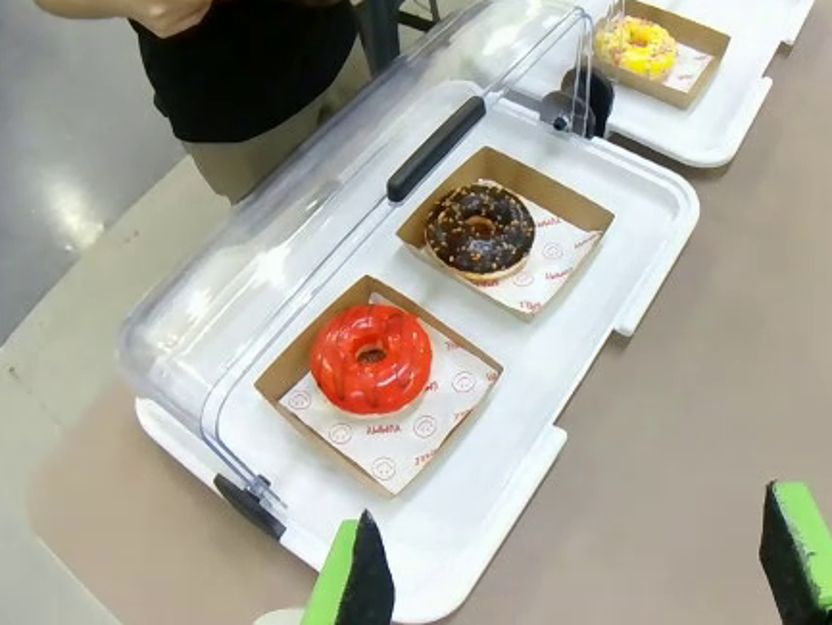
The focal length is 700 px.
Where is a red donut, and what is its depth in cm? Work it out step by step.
Location: (371, 354)
Edge pixels: (312, 359), (431, 359)
Size in pixels = 431 - 312 = 119 px
Physical size: about 8.9 cm
Distance = focal length * physical size / size in pixels = 700 * 8.9 / 119 = 52.4 cm
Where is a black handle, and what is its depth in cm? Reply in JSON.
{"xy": [465, 118], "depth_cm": 41.6}
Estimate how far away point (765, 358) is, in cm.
56.6
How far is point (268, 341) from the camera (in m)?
0.357
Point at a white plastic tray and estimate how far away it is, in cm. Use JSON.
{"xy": [444, 527], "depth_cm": 47.5}
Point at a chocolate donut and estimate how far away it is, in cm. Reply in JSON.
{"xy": [479, 229], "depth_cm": 58.3}
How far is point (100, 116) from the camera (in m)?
1.940
